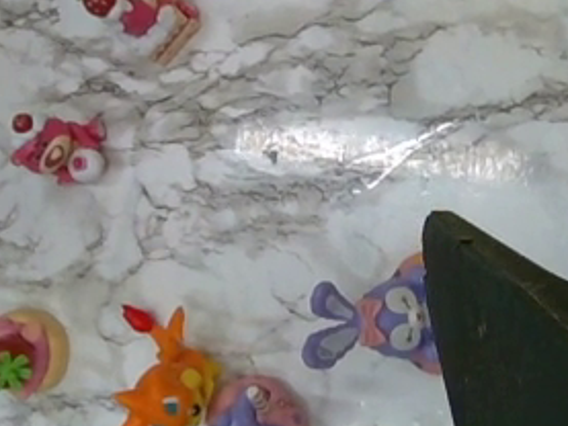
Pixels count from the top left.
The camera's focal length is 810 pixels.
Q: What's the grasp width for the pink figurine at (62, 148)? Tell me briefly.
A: Something like 0.054 m.
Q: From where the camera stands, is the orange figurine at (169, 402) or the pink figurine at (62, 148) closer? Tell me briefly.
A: The orange figurine, it seems.
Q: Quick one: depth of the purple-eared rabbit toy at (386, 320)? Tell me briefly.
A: Somewhere near 0.371 m.
